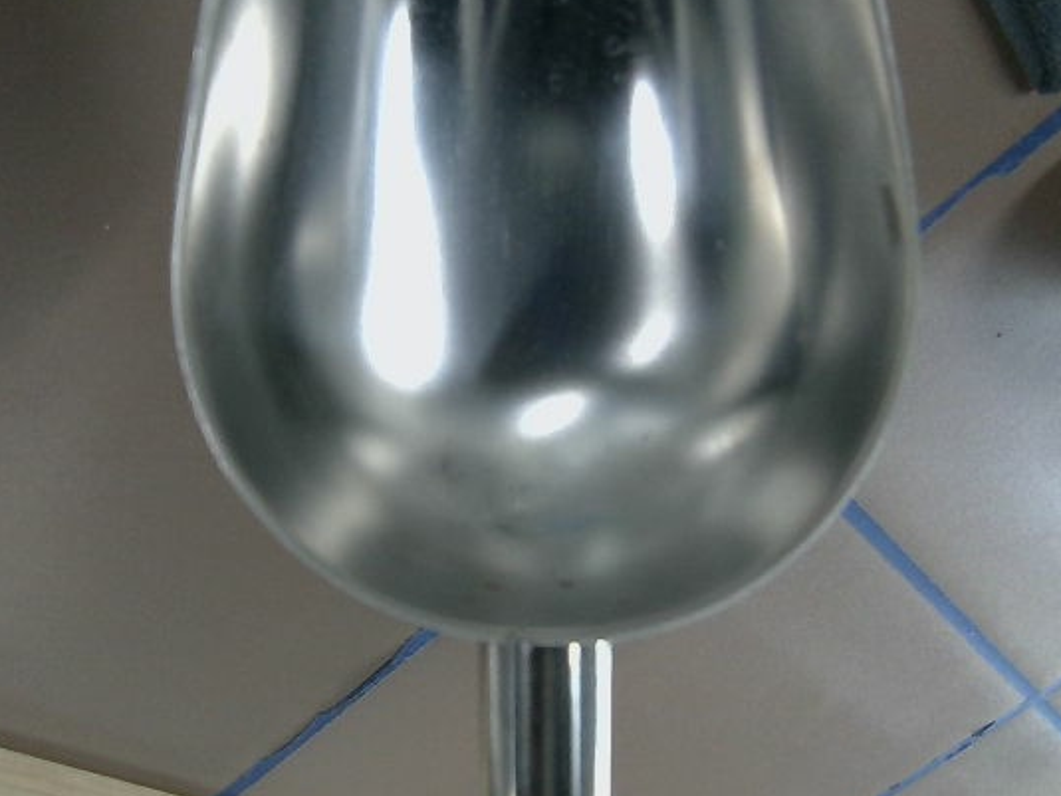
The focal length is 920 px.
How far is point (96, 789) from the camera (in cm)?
43.6
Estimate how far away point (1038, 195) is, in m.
0.368
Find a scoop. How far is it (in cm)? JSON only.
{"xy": [548, 263], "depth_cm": 14.9}
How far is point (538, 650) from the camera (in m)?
0.113
